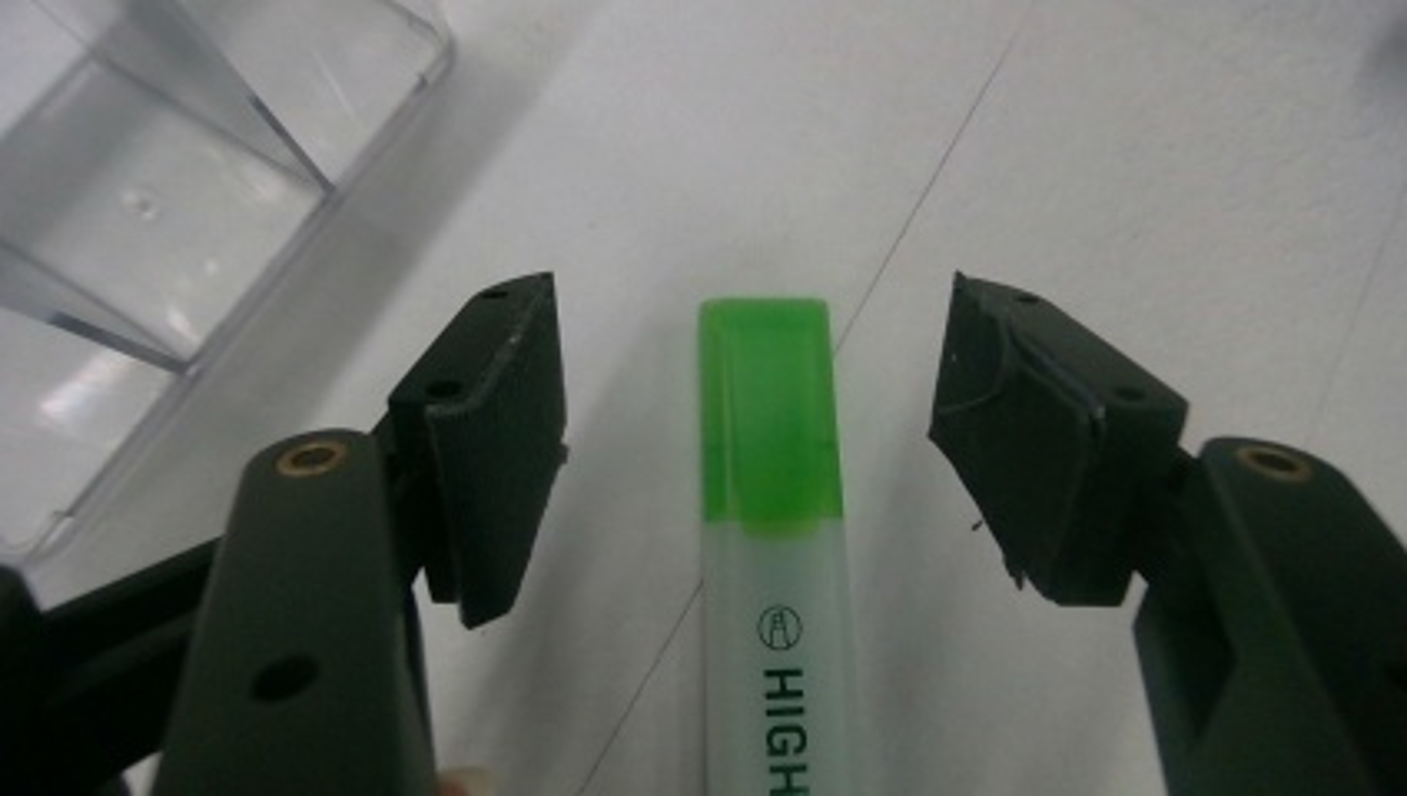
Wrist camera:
the green cap width across: 2.2cm
the green cap real-world length: 4.0cm
